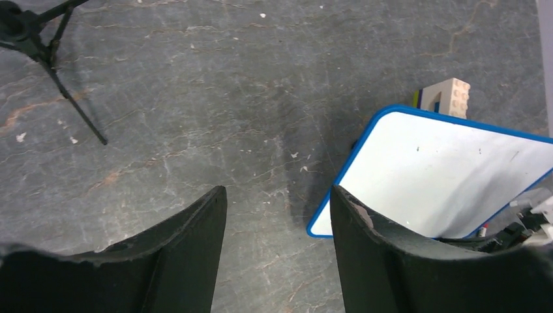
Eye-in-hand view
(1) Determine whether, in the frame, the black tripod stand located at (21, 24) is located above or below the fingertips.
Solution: above
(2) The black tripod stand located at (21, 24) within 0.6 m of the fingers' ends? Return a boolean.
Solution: true
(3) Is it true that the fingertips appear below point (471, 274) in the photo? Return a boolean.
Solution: false
